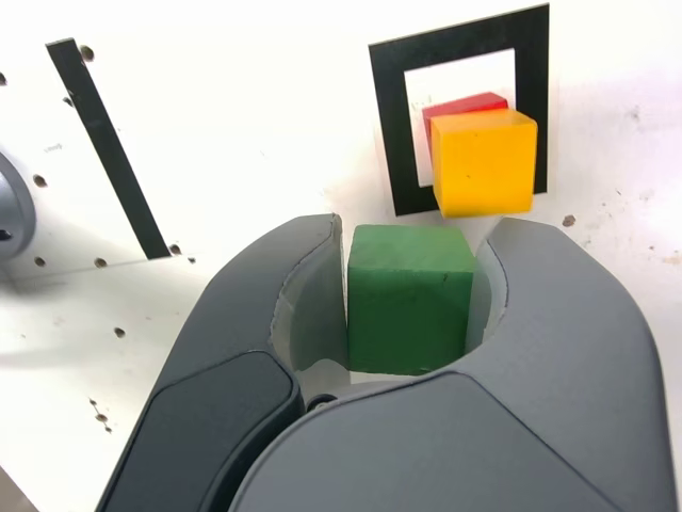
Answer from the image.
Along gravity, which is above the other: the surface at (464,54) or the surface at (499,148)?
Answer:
surface at (499,148)
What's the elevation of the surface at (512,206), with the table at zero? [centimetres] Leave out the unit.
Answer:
7.8
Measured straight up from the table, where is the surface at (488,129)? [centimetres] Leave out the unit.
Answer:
7.9
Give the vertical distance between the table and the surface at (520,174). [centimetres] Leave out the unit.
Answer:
7.9
